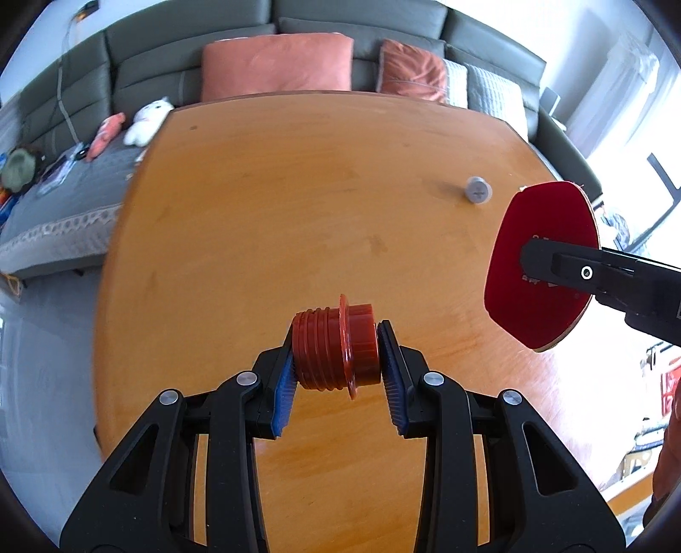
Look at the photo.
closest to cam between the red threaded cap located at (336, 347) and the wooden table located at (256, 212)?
I'd say the red threaded cap.
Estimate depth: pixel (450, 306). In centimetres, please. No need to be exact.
I'd estimate 22 centimetres.
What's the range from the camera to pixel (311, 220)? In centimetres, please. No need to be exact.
I'd estimate 24 centimetres.
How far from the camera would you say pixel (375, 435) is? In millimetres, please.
Looks like 162 millimetres.
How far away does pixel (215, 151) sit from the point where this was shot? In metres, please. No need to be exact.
It's 0.28 metres away.
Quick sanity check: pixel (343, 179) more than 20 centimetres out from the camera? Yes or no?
yes
